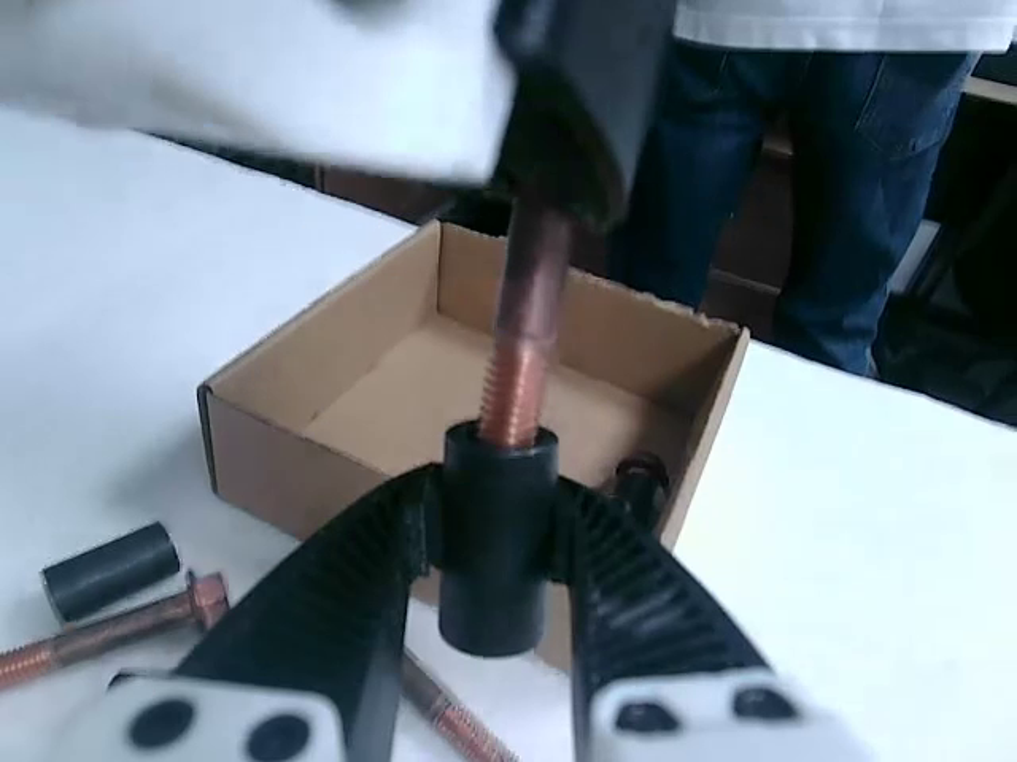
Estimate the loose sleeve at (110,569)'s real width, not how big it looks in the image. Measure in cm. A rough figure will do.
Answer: 2 centimeters
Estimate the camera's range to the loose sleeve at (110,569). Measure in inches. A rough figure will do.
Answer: 9 inches
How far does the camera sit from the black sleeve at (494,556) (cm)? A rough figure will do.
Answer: 12 centimeters
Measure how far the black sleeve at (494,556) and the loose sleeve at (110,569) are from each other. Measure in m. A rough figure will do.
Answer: 0.16 meters
